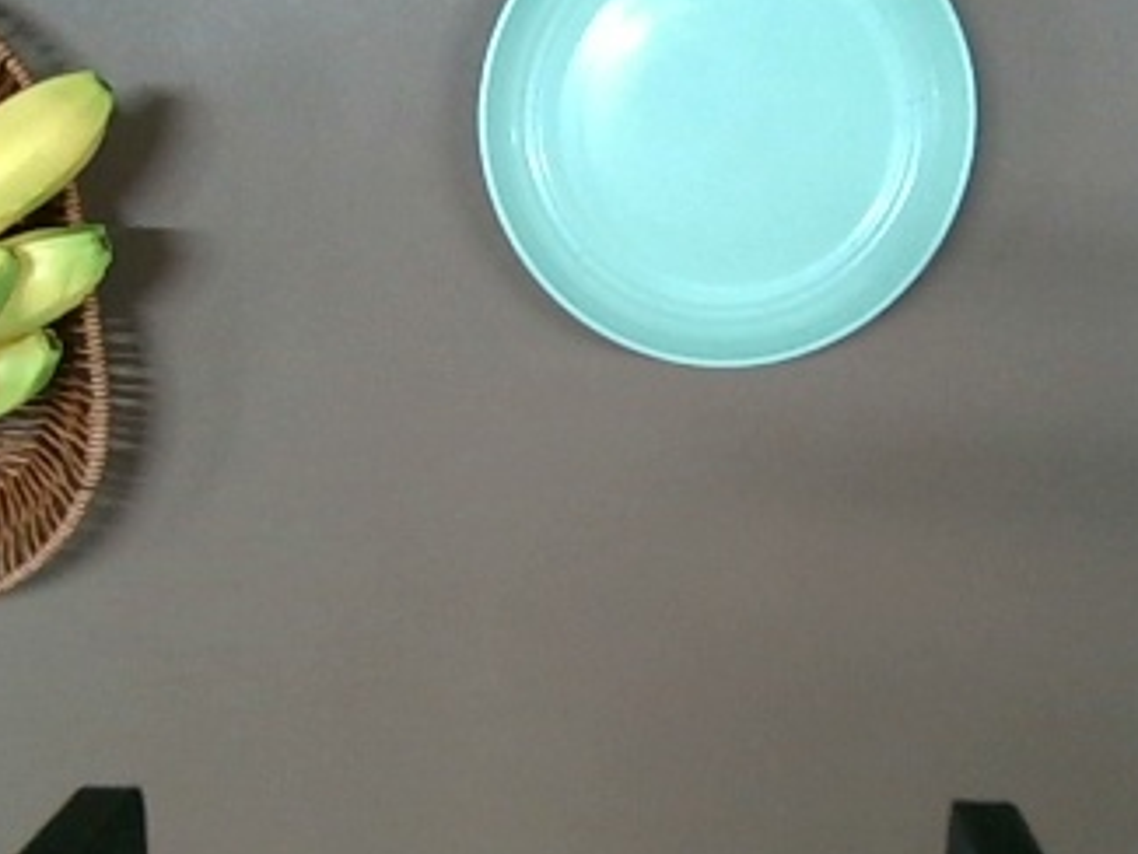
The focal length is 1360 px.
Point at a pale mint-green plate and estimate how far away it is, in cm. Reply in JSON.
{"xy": [730, 68], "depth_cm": 55.7}
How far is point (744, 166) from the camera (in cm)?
56.6
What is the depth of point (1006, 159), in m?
0.564
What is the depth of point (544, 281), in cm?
55.6
